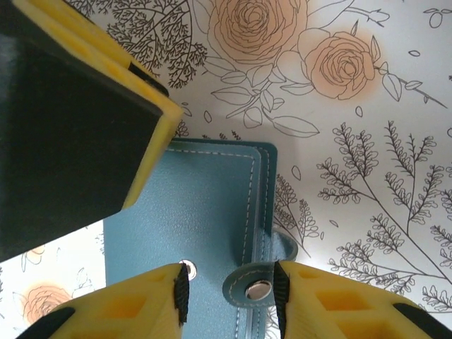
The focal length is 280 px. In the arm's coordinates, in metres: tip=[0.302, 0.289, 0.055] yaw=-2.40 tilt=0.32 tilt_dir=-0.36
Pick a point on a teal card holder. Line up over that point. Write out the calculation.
Teal card holder: at (203, 208)
Where the gripper would land: (231, 274)
Offset right in the picture ≈ -0.014 m
Offset up in the picture ≈ 0.017 m
Picture right, in the arm's axes = (cos(yaw), sin(yaw)) = (cos(-2.40), sin(-2.40)) = (-0.737, -0.675)
Picture up, in the arm's axes = (-sin(yaw), cos(yaw)) = (0.675, -0.737)
Move = offset right · picture right + offset up · picture up = -0.014 · (-0.737, -0.675) + 0.017 · (0.675, -0.737) = (0.022, -0.003) m
New position = tip + move = (0.302, 0.289) + (0.022, -0.003) = (0.324, 0.286) m
Distance to move = √(0.022² + (-0.003)²) = 0.022 m
Lined up before moving (within 0.02 m)? 0.022 ≥ 0.02, so no
